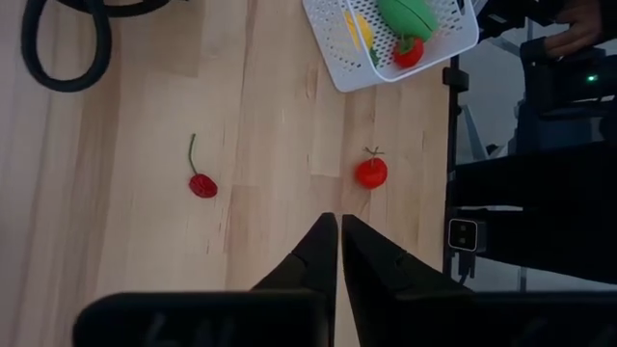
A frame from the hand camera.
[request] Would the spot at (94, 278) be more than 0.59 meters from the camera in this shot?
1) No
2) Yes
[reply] 1
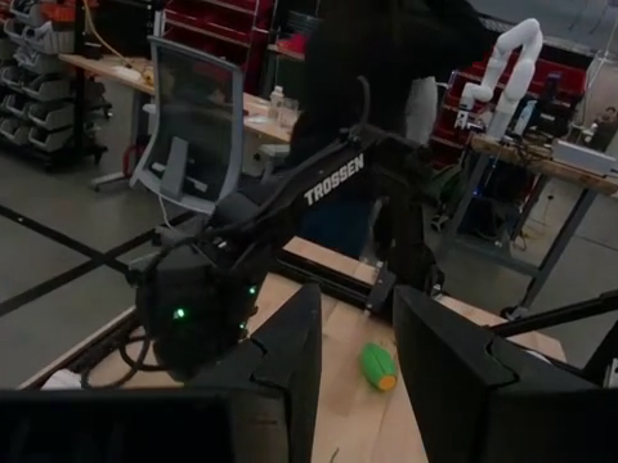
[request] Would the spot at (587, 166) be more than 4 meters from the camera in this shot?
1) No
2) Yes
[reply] 1
